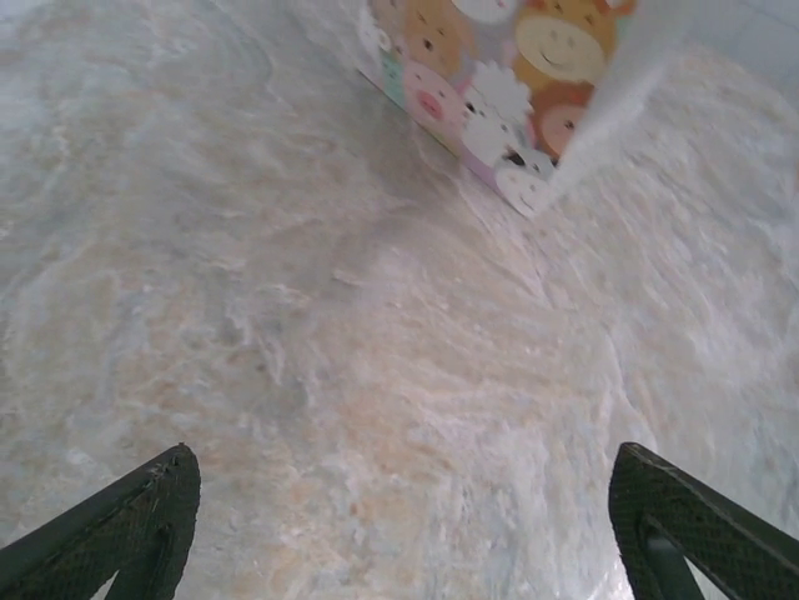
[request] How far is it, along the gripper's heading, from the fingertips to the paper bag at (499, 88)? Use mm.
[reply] Roughly 268 mm.
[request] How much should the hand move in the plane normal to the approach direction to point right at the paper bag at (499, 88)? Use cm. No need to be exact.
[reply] Right: 6 cm; up: 5 cm.
